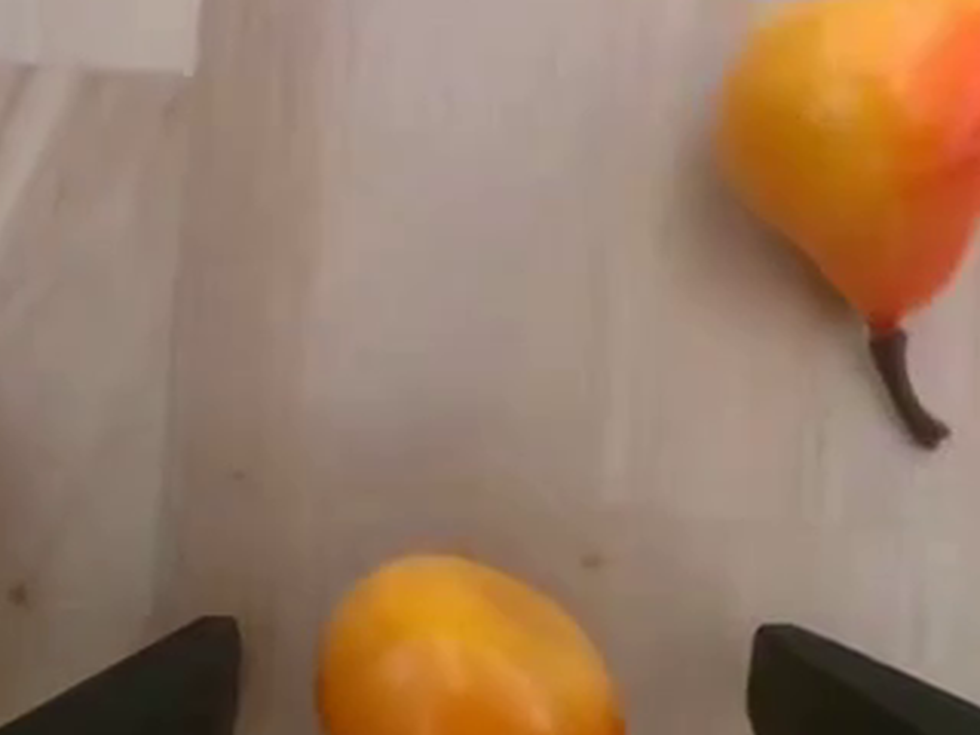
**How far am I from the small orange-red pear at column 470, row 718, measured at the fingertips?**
0.9 in

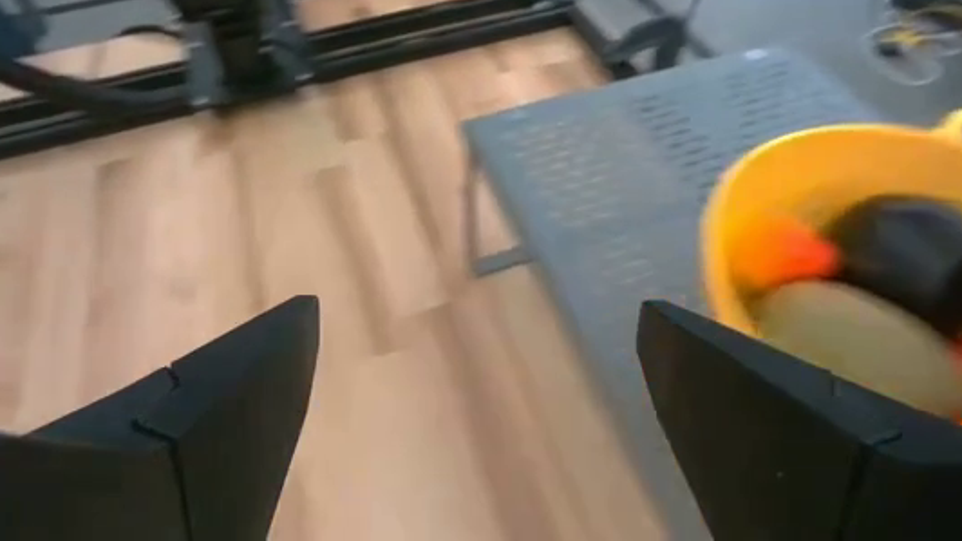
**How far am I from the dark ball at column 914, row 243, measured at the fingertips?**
7.6 in

